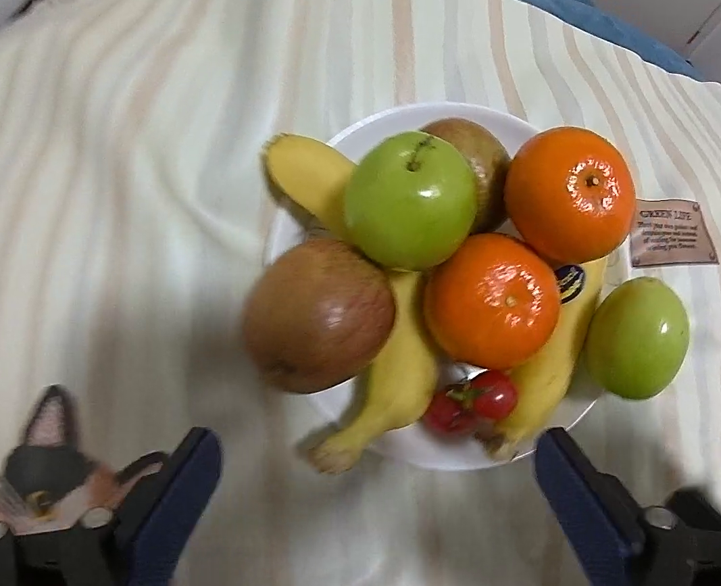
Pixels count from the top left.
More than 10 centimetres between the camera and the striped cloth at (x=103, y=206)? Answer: yes
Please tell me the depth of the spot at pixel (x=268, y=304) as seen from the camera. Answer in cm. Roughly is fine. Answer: 16 centimetres from the camera.
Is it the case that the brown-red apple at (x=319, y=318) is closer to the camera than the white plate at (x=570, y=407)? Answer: yes
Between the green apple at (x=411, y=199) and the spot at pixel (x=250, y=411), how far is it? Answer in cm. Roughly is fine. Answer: My estimate is 12 centimetres.
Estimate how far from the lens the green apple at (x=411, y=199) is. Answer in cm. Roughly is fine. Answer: Looks like 15 centimetres.
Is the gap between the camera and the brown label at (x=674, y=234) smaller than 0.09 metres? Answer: no
